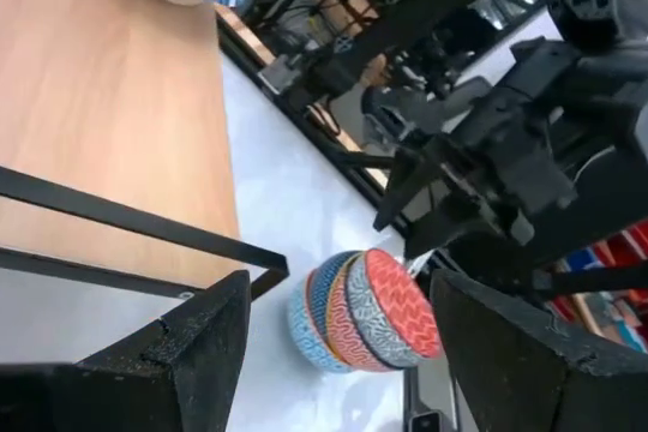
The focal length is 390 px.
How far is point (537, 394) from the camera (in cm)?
6.4
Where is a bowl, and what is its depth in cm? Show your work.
Position in the image: (309, 341)
Opposite edges: (295, 288), (330, 371)
Size in the image = sqrt((330 - 295)^2 + (371 - 288)^2) = 90 px
Real size: about 9.3 cm
Depth = focal length * real size / size in the image = 390 * 9.3 / 90 = 40.3 cm
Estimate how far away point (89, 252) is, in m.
0.16
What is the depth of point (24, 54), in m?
0.18
